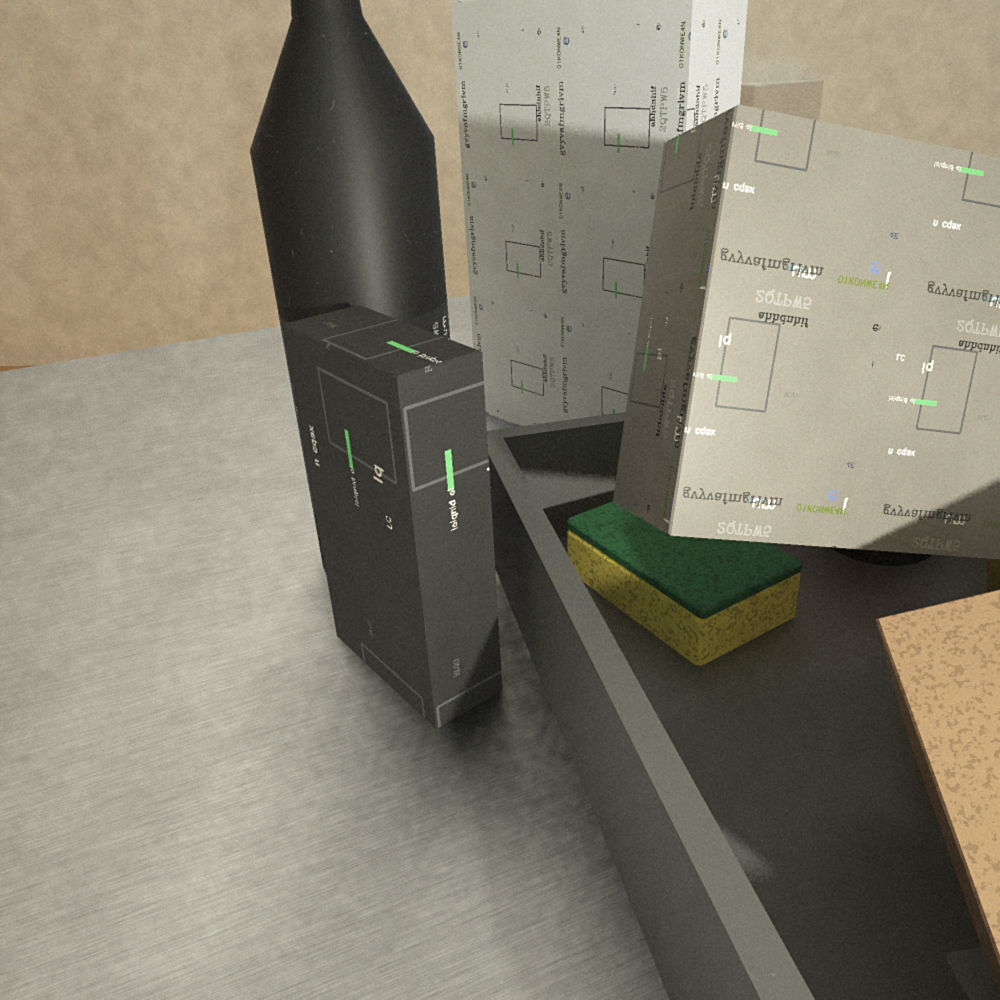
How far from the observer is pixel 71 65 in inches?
115.94

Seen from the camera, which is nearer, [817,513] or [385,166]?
[817,513]

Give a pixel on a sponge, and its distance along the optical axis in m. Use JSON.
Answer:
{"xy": [684, 581], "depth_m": 0.419}

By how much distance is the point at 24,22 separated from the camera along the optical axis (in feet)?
9.487

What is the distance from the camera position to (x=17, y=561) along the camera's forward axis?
1.766 ft

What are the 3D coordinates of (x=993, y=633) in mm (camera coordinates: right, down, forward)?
(149, 40, 261)

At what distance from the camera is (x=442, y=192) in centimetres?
304.8

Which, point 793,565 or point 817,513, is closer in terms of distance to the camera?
point 817,513

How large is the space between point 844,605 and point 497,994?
0.271 m

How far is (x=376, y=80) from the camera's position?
384 mm

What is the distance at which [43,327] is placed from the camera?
3.423m

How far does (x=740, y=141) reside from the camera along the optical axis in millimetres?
292

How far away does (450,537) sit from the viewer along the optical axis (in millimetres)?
354

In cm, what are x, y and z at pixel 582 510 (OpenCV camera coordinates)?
(5.0, 0.6, 52.0)

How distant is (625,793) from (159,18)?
3283mm

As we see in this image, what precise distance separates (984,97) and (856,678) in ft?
10.066

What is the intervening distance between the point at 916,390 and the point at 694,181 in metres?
0.115

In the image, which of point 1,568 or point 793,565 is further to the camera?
point 1,568
